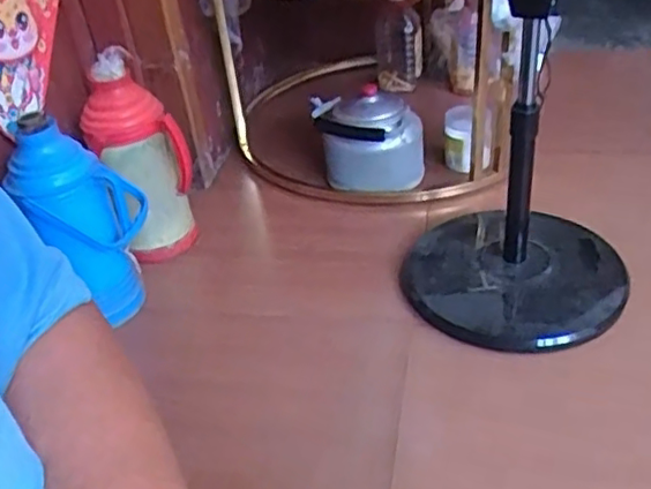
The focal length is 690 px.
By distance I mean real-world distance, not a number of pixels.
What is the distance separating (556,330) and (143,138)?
0.745m

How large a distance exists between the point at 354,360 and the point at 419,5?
3.338 ft

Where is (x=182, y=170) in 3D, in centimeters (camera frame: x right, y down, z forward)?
(-26.0, -13.6, 126.7)

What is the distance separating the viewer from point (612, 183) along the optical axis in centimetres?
140.9

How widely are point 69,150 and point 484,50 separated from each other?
0.770 m

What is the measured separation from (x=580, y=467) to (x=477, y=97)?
77.8 cm

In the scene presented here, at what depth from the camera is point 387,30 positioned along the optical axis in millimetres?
1724

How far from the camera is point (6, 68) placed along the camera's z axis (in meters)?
1.090

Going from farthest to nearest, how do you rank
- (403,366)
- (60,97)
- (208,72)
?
(208,72)
(60,97)
(403,366)

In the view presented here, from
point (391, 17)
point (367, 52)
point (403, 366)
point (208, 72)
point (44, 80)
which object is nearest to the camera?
point (403, 366)

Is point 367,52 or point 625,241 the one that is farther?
point 367,52

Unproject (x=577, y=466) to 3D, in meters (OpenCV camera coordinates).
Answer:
(0.320, 0.282, 0.881)

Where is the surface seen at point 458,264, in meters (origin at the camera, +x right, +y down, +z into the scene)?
(0.234, 0.035, 1.218)

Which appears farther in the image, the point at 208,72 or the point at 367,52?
the point at 367,52

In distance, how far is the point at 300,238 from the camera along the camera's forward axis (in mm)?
1368

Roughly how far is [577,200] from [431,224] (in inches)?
11.43

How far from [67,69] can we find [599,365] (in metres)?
1.050

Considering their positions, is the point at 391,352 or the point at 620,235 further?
the point at 620,235

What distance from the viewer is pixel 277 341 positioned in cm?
119.0

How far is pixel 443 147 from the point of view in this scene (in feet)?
4.908

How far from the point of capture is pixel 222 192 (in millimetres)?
1560

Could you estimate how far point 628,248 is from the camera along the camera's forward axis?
127.3 centimetres

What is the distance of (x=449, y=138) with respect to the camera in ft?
4.786
